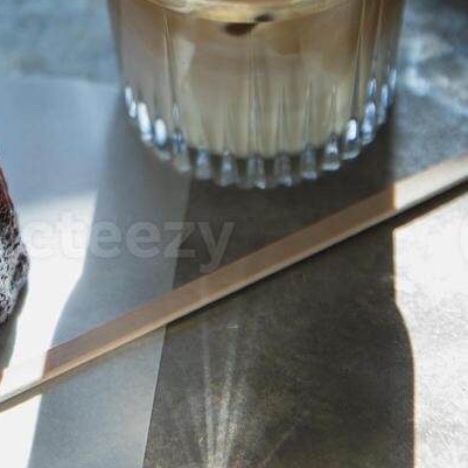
the ridged glass bottom at pixel (259, 85) major axis length (metres) = 0.057
the ridged glass bottom at pixel (259, 85) distance to camera (metres) = 0.459
